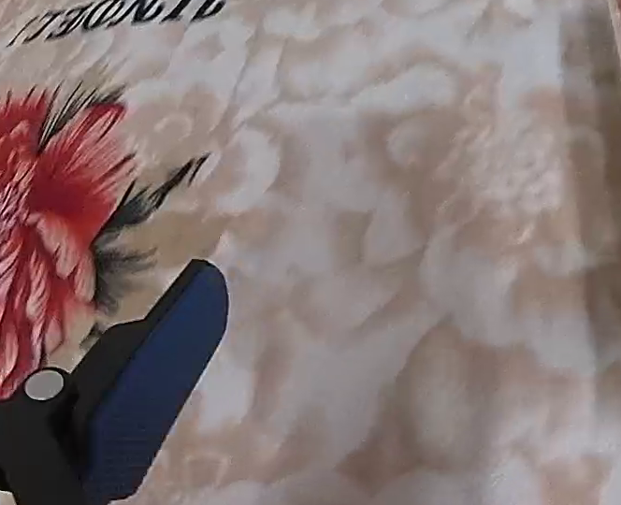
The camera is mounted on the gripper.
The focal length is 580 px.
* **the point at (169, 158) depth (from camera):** 33.3cm
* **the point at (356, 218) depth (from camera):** 27.2cm
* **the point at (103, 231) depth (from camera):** 31.8cm
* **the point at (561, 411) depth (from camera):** 19.7cm
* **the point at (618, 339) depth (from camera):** 20.3cm
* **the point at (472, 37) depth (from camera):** 30.5cm
